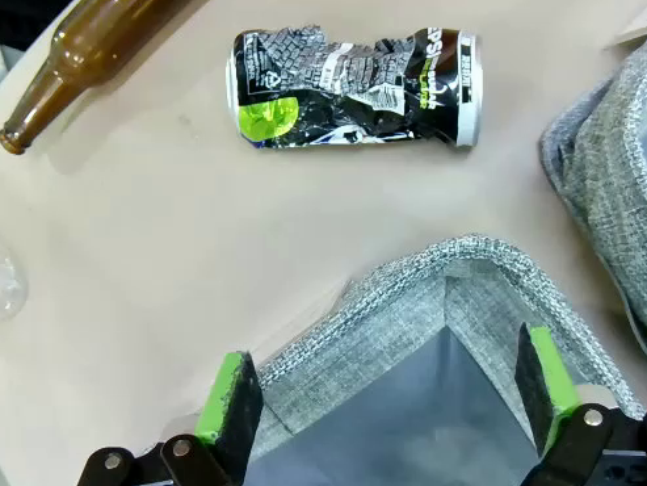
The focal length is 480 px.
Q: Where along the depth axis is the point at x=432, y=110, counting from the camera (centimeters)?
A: 19.7
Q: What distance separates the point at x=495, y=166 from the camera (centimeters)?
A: 23.5
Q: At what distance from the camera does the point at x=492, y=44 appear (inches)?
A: 9.4
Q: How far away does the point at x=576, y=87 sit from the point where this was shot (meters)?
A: 0.226
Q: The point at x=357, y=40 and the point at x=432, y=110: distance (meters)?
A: 0.090
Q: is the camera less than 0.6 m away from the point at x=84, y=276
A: yes
